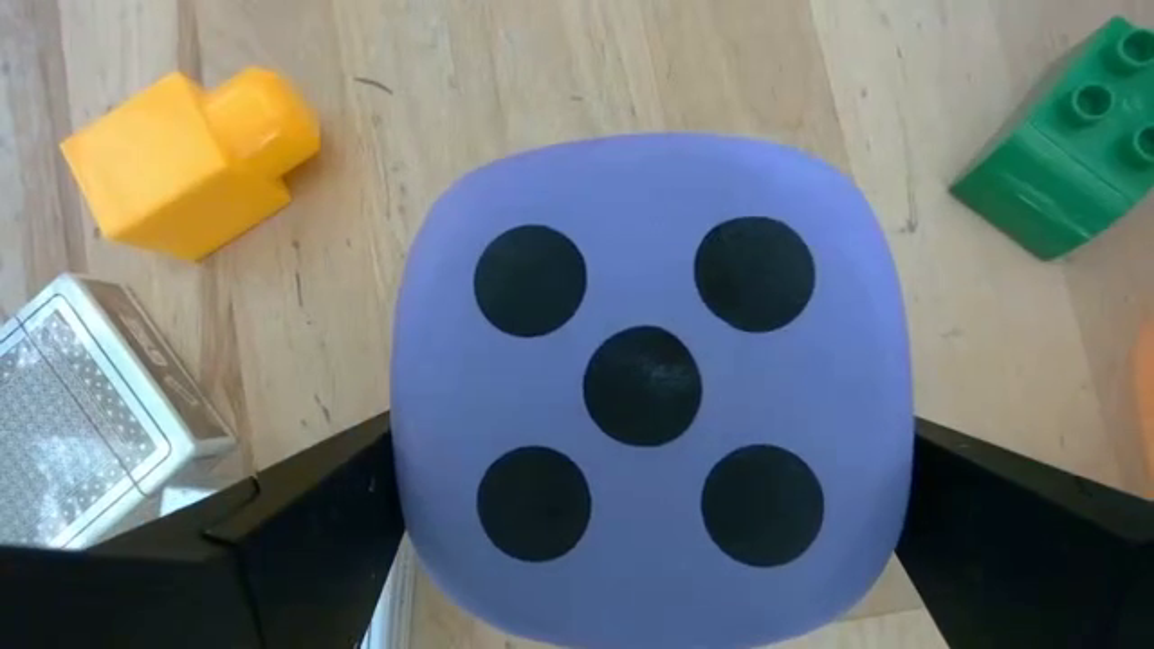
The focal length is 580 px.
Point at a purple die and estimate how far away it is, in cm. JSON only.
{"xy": [655, 408], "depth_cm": 8.2}
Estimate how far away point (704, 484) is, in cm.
8.1
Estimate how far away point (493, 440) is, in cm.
8.4
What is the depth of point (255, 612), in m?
0.061
